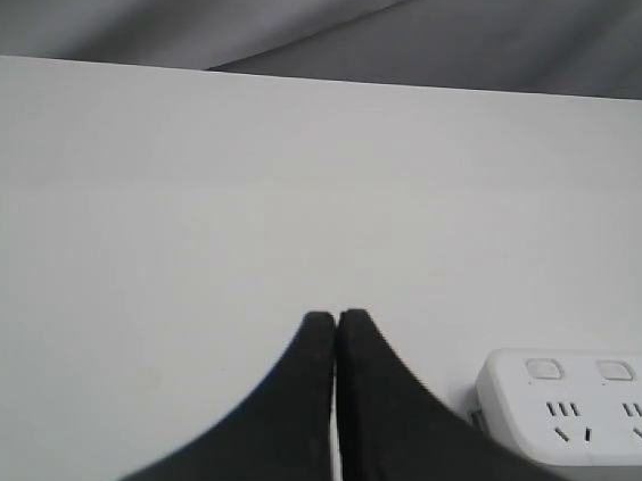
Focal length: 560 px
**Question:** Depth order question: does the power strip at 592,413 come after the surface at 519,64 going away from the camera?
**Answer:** No.

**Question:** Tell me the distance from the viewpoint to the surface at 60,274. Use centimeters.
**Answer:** Close to 36.9 centimeters.

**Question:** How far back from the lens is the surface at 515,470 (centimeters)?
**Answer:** It's 6.1 centimeters away.

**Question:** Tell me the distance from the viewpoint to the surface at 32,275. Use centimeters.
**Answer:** 36.7 centimeters, roughly.

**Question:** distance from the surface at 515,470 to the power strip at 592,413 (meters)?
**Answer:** approx 0.253 meters

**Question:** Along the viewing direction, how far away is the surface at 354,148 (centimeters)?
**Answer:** It's about 53.0 centimeters away.

